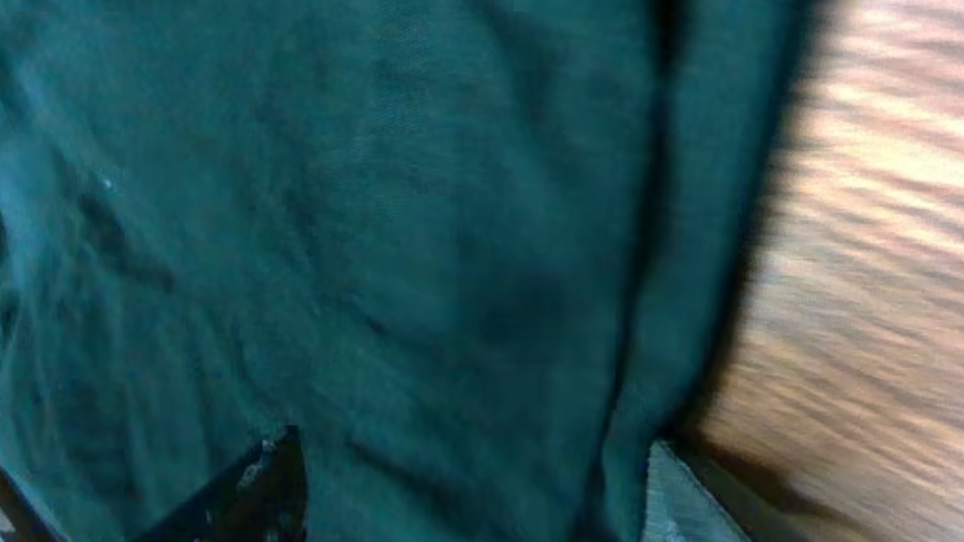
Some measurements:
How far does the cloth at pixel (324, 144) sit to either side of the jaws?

3.1 centimeters left

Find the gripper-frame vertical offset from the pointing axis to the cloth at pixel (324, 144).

3.7 centimeters up

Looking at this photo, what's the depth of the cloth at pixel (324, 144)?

11.7 centimeters

